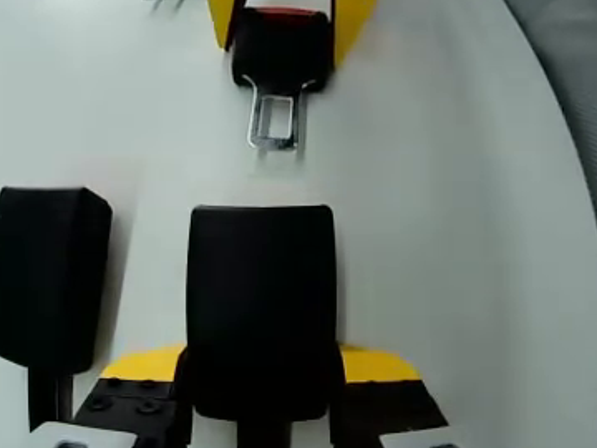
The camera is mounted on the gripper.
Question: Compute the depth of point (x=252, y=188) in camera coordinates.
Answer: Estimated at 15.2 cm.

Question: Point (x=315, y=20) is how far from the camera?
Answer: I'd estimate 15.7 cm.

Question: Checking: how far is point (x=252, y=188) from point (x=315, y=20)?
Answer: Best guess: 9.3 cm.

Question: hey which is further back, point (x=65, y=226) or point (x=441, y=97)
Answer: I'd go with point (x=441, y=97).

